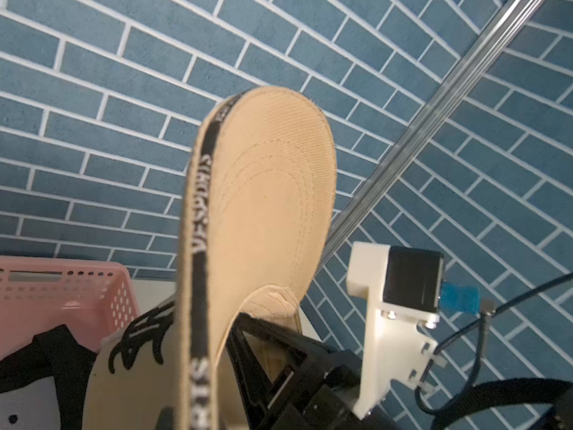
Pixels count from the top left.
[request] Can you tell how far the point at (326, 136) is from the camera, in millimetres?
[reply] Roughly 163 millimetres.
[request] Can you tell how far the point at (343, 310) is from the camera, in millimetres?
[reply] Roughly 806 millimetres.
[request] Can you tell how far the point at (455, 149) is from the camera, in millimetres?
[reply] Roughly 713 millimetres.
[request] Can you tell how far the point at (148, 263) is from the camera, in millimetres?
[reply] Roughly 613 millimetres.
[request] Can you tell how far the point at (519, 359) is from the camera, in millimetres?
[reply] Roughly 629 millimetres.
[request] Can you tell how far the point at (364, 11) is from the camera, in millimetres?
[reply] Roughly 529 millimetres.
